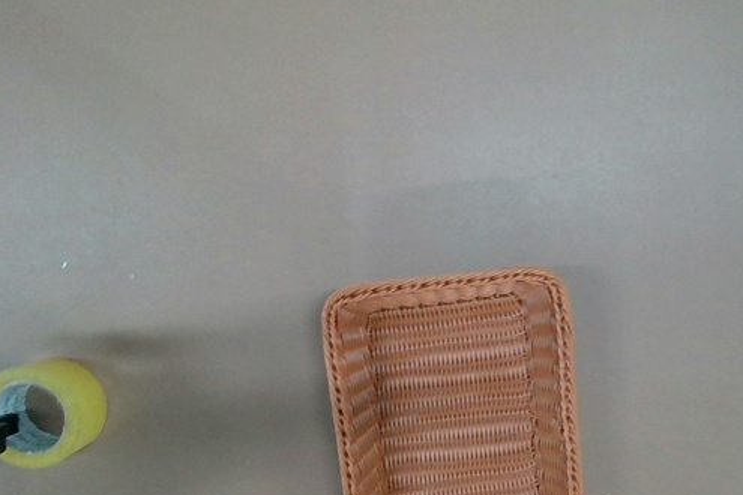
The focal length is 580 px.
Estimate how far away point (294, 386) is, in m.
0.637
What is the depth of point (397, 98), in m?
0.596
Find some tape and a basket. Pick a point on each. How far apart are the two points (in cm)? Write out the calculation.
Tape: at (72, 386), depth ≈ 60.0 cm
Basket: at (452, 366), depth ≈ 62.7 cm
Gap across the image ≈ 39.6 cm
Depth gap = 62.7 - 60.0 = 2.7 cm
Straight-line distance = √(gap across the image² + depth gap²) = √(39.6² + 2.7²) = 39.7 cm
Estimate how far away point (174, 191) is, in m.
0.610
